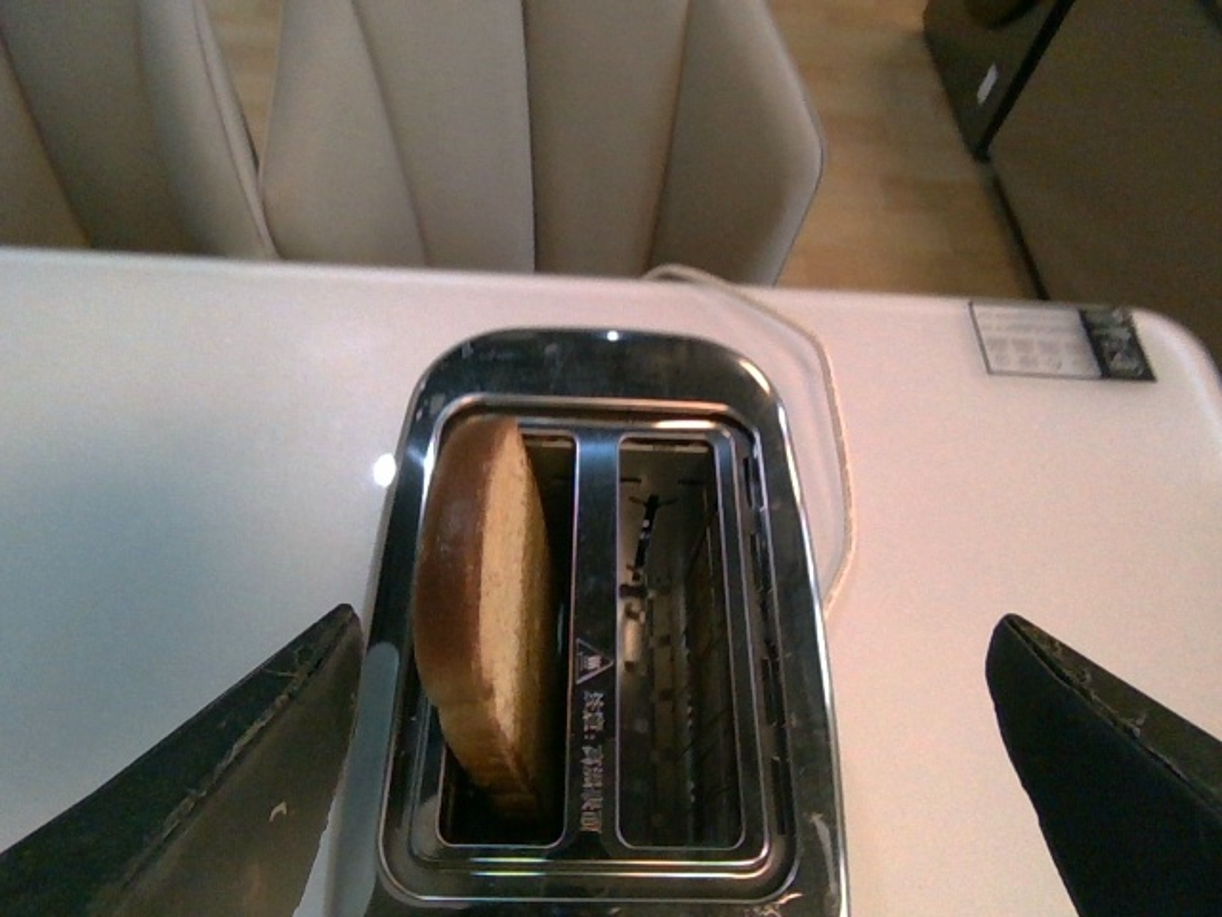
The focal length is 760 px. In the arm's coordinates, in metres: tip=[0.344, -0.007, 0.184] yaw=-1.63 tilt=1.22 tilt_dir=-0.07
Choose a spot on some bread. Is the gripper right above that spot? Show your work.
Bread: at (487, 612)
Going straight down, the gripper lands at: (604, 877)
Offset right in the picture ≈ -0.038 m
Offset up in the picture ≈ 0.061 m
Picture right, in the arm's axes = (cos(yaw), sin(yaw)) = (cos(-1.63), sin(-1.63)) = (-0.059, -0.998)
Picture up, in the arm's axes = (-sin(yaw), cos(yaw)) = (0.998, -0.059)
Move = offset right × picture right + offset up × picture up = -0.038 × (-0.059, -0.998) + 0.061 × (0.998, -0.059) = (0.063, 0.034) m
Goal = tip + move = (0.344, -0.007) + (0.063, 0.034) = (0.407, 0.027) m
Distance to move = √(0.063² + 0.034²) = 0.072 m
Lined up (within 0.02 m)? 0.072 ≥ 0.02, so no
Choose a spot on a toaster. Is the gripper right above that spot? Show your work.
Toaster: at (783, 633)
Going straight down, the gripper lands at: (604, 877)
Offset right in the picture ≈ 0.059 m
Offset up in the picture ≈ 0.075 m
Picture right, in the arm's axes = (cos(yaw), sin(yaw)) = (cos(-1.63), sin(-1.63)) = (-0.059, -0.998)
Picture up, in the arm's axes = (-sin(yaw), cos(yaw)) = (0.998, -0.059)
Move = offset right × picture right + offset up × picture up = 0.059 × (-0.059, -0.998) + 0.075 × (0.998, -0.059) = (0.071, -0.063) m
Goal = tip + move = (0.344, -0.007) + (0.071, -0.063) = (0.415, -0.070) m
Distance to move = √(0.071² + (-0.063)²) = 0.095 m
Lined up (within 0.02 m)? 0.095 ≥ 0.02, so no
